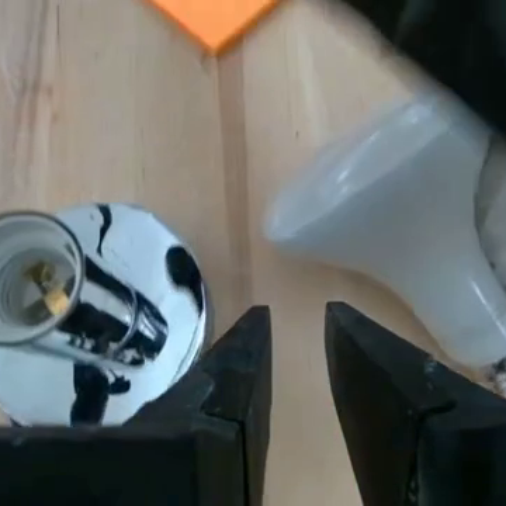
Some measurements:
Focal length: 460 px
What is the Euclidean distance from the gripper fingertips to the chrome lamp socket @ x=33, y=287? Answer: 93 mm
